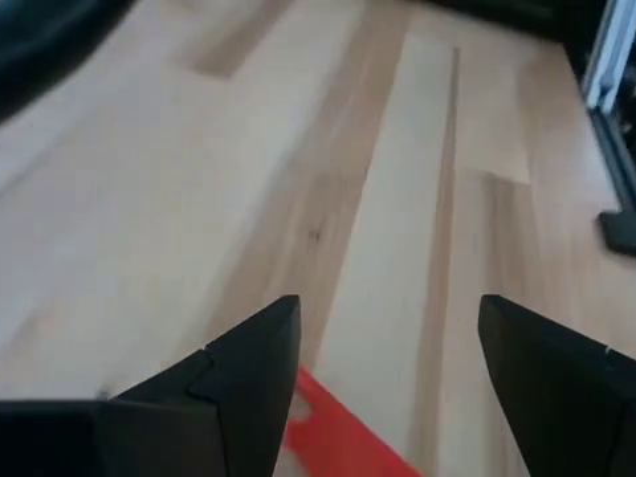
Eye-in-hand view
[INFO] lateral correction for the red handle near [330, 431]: Left
